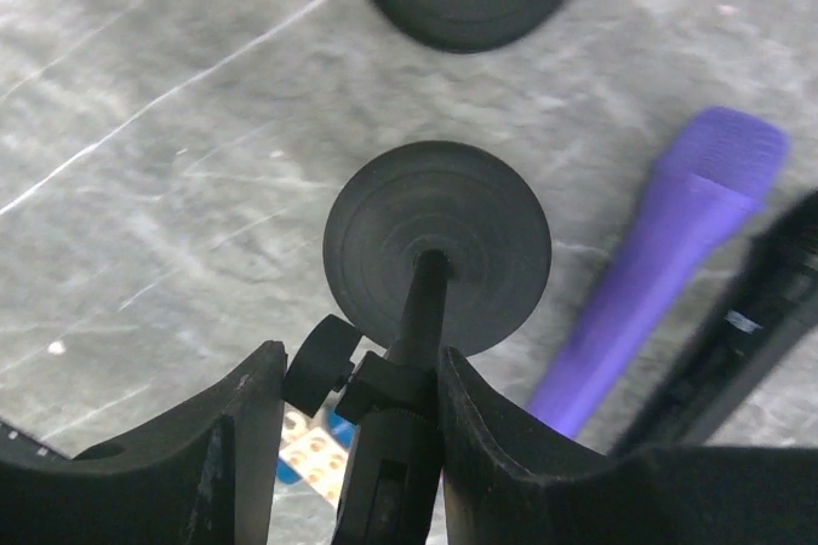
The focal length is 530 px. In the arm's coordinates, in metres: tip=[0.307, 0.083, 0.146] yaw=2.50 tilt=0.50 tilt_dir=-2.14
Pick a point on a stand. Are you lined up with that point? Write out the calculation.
Stand: at (438, 242)
Where the gripper would land: (362, 354)
Gap right in the picture ≈ 0.027 m
Gap up in the picture ≈ -0.003 m
Picture right, in the arm's axes = (cos(yaw), sin(yaw)) = (cos(2.50), sin(2.50)) = (-0.801, 0.598)
Picture up, in the arm's axes = (-sin(yaw), cos(yaw)) = (-0.598, -0.801)
Move = gap right × picture right + gap up × picture up = 0.027 × (-0.801, 0.598) + (-0.003) × (-0.598, -0.801) = (-0.020, 0.019) m
Goal = tip + move = (0.307, 0.083) + (-0.020, 0.019) = (0.287, 0.102) m
Length of the move = √((-0.020)² + 0.019²) = 0.028 m
Lined up (within 0.02 m)? 0.028 ≥ 0.02, so no
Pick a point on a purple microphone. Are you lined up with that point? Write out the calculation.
Purple microphone: at (648, 279)
Where the gripper would land: (362, 354)
Gap right in the picture ≈ 0.128 m
Gap up in the picture ≈ -0.016 m (measured parallel to the ground, though from here the point appears above the landing spot)
Picture right, in the arm's axes = (cos(yaw), sin(yaw)) = (cos(2.50), sin(2.50)) = (-0.801, 0.598)
Picture up, in the arm's axes = (-sin(yaw), cos(yaw)) = (-0.598, -0.801)
Move = gap right × picture right + gap up × picture up = 0.128 × (-0.801, 0.598) + (-0.016) × (-0.598, -0.801) = (-0.093, 0.089) m
Goal = tip + move = (0.307, 0.083) + (-0.093, 0.089) = (0.214, 0.172) m
Length of the move = √((-0.093)² + 0.089²) = 0.129 m
Lined up (within 0.02 m)? 0.129 ≥ 0.02, so no
